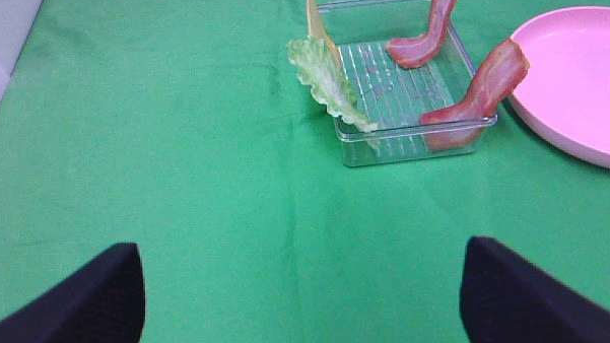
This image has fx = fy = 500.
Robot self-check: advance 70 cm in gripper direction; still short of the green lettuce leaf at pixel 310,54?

no

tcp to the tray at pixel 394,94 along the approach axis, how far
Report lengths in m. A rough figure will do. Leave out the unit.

0.39

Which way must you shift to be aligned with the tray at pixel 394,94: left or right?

right

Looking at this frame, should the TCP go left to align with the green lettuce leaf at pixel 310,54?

no

